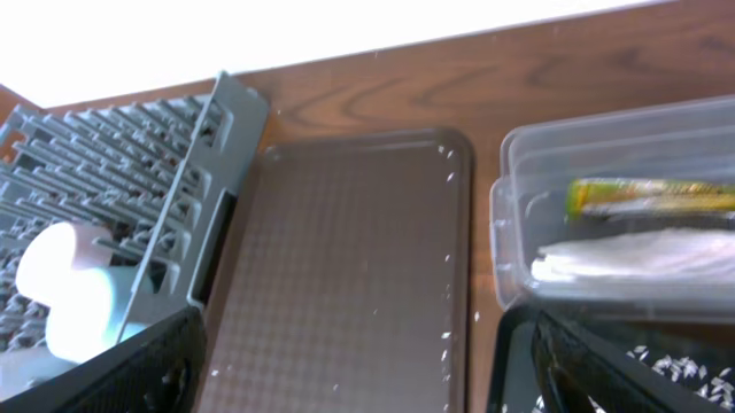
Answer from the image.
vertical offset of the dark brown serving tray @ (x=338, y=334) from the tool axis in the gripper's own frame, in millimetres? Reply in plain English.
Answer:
The up/down move of the end effector in its own frame that lines it up with the dark brown serving tray @ (x=338, y=334) is 212 millimetres down.
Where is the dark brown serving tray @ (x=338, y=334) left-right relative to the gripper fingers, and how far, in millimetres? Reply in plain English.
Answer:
With respect to the gripper tips, the lateral displacement of the dark brown serving tray @ (x=338, y=334) is 29 millimetres left.
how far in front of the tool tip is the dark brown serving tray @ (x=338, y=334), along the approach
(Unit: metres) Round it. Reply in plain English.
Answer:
Measured along the approach axis, the fingertips are short of the dark brown serving tray @ (x=338, y=334) by 0.22 metres.
